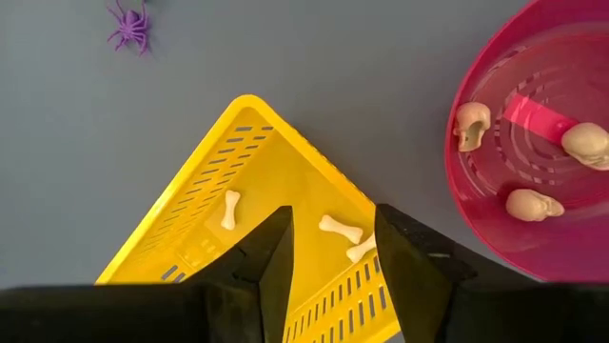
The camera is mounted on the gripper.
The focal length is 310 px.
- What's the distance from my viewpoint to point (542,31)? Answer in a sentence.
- Point (542,31) appears at a camera distance of 135 mm.
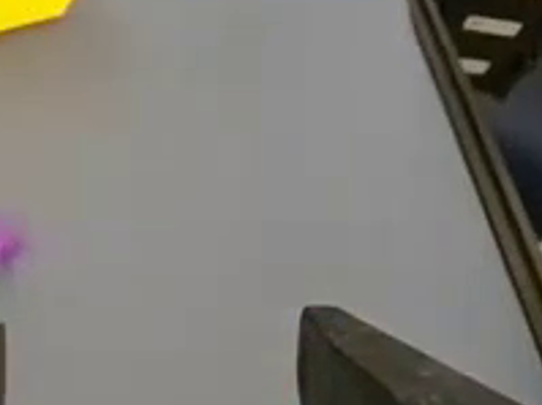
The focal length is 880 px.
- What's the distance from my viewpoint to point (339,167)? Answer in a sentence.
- Point (339,167) appears at a camera distance of 427 mm.
